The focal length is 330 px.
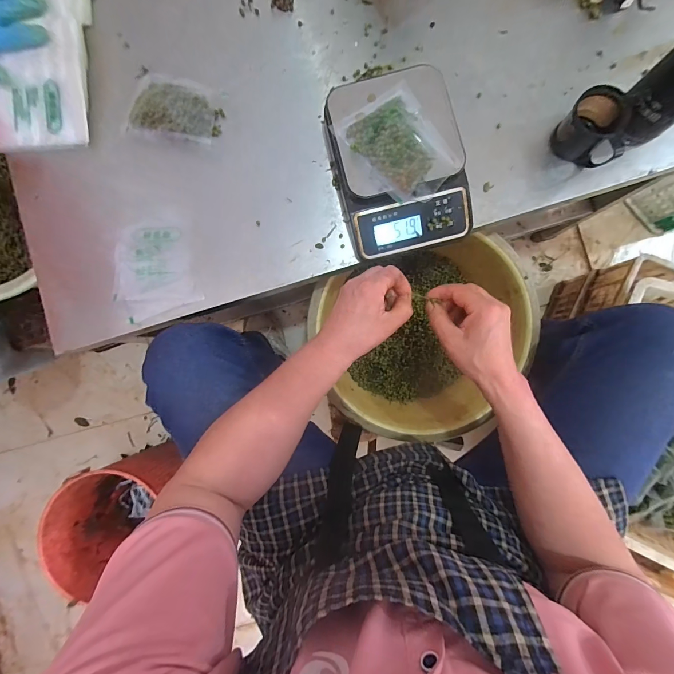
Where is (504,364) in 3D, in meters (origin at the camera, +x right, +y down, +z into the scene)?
(0.176, 0.029, 0.342)

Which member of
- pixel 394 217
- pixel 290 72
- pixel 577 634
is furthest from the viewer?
pixel 290 72

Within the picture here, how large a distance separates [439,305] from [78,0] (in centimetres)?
65.9

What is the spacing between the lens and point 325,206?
0.447 m

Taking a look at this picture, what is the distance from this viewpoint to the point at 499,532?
36.0 cm

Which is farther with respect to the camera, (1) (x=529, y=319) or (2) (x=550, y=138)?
(1) (x=529, y=319)

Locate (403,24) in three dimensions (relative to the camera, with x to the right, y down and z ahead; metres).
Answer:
(0.093, -0.442, 0.461)

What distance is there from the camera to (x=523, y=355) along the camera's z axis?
545 mm

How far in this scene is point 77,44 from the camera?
450 mm

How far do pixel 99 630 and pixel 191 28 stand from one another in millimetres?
683

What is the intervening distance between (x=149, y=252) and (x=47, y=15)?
1.127 ft

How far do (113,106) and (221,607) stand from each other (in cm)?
61.7

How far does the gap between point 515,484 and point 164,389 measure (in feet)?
1.360

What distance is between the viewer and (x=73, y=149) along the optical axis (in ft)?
1.491

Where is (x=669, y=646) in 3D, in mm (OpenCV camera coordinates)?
(212, 198, 208)

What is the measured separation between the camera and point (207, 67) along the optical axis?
46.2 centimetres

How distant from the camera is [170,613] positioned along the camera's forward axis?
21.1cm

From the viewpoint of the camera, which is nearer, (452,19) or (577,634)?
(577,634)

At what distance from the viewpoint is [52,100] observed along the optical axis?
1.483ft

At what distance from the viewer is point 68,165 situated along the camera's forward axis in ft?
1.495

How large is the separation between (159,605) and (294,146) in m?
0.511

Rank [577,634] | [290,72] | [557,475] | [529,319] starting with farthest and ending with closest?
[529,319] > [290,72] > [557,475] > [577,634]

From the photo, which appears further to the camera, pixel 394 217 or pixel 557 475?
pixel 394 217
